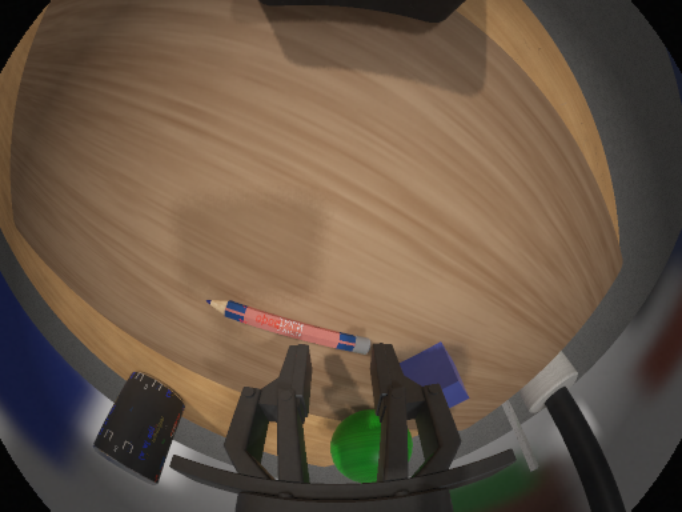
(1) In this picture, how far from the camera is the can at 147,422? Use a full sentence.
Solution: From the viewpoint of this photo, the can at 147,422 is 13.2 centimeters away.
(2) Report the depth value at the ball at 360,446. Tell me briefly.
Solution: The depth of the ball at 360,446 is 13.7 centimeters.
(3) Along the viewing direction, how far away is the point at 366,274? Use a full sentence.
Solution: The range from the camera to the point at 366,274 is 12.2 centimeters.
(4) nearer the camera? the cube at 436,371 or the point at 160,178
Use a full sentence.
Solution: Looking at the cube at 436,371 and the point at 160,178, the camera sits closer to the point at 160,178.
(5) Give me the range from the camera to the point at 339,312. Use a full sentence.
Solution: In camera coordinates, the point at 339,312 has a depth of 13.3 centimeters.
